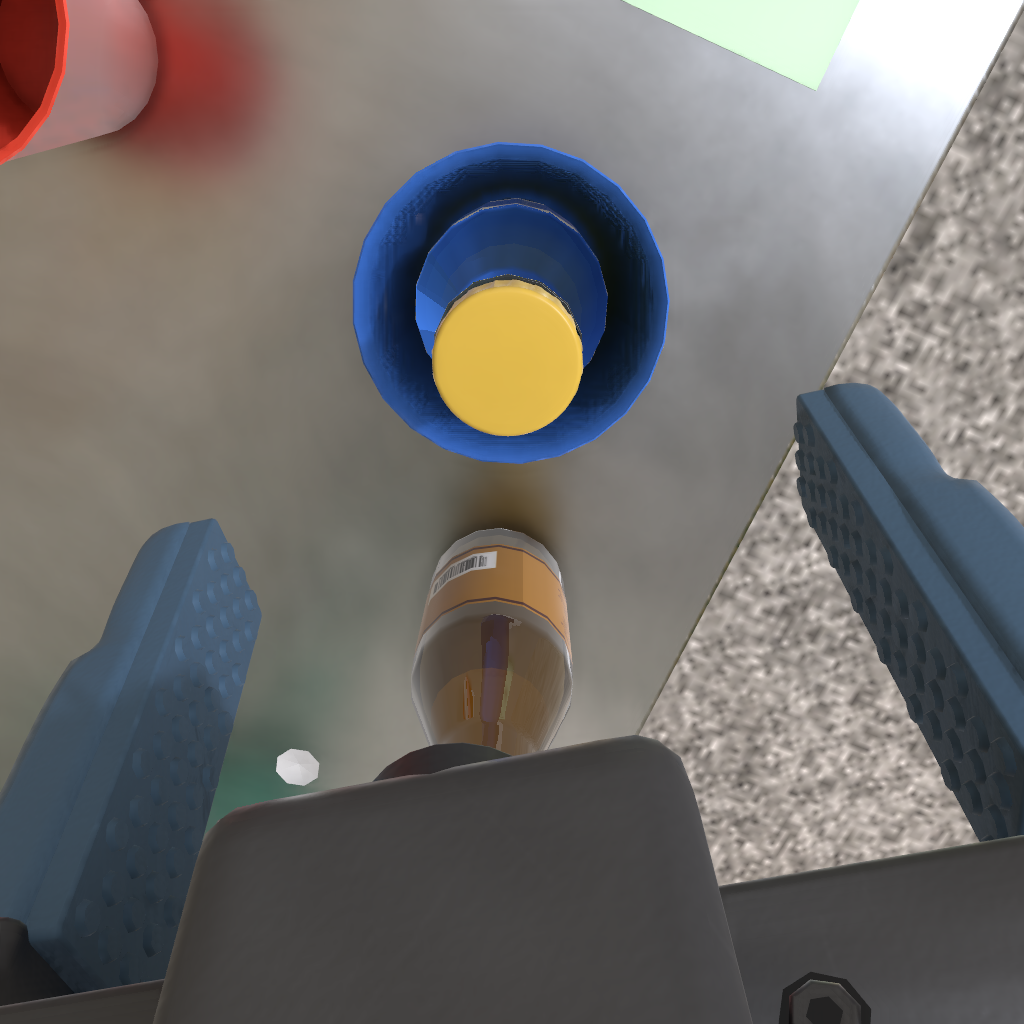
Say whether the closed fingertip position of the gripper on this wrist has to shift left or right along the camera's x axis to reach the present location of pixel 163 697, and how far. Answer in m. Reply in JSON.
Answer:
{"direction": "left", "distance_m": 0.037}

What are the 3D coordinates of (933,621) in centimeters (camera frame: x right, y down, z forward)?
(3.8, 1.0, 8.5)

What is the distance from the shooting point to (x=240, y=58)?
0.329m

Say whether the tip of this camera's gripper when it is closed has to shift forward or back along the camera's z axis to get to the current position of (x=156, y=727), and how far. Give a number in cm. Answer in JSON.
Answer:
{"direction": "back", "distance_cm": 2.9}

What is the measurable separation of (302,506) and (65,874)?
309 millimetres

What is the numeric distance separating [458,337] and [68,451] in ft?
0.839

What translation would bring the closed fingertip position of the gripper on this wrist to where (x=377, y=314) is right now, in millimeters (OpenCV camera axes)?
(-38, -56, 142)

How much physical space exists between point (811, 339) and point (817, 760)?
1.232 metres

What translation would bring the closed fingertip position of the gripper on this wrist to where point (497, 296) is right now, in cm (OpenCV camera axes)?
(-0.3, -4.1, 5.3)

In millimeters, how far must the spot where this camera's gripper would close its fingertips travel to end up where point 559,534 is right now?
261

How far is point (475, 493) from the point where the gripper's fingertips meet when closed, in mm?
255

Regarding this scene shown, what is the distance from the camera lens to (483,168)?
10.20 inches

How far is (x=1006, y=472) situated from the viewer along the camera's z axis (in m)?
1.292

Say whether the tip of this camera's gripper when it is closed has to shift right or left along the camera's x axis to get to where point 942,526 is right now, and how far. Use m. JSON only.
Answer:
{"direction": "right", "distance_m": 0.042}

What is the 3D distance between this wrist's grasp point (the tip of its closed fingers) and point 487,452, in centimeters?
14.4

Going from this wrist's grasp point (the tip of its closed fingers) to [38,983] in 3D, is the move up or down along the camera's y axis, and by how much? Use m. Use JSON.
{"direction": "down", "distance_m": 0.039}

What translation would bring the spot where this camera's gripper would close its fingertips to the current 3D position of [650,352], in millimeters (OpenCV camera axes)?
(38, -44, 133)

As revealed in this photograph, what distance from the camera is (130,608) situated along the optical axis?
0.366 ft

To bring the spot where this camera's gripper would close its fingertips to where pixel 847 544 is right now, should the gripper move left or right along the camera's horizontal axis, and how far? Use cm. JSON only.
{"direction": "right", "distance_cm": 3.8}

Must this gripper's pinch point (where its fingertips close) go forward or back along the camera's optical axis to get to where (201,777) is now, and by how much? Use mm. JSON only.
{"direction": "back", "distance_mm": 21}
